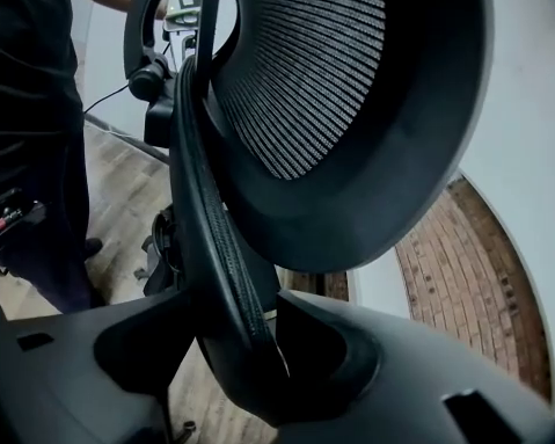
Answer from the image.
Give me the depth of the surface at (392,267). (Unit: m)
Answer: 1.045 metres
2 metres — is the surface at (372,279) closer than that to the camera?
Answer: yep
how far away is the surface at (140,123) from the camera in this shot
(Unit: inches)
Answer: 39.4 inches
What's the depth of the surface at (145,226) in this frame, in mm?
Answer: 902 millimetres
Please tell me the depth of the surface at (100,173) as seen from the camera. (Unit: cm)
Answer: 81.4 centimetres
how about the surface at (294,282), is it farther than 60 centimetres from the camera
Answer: yep
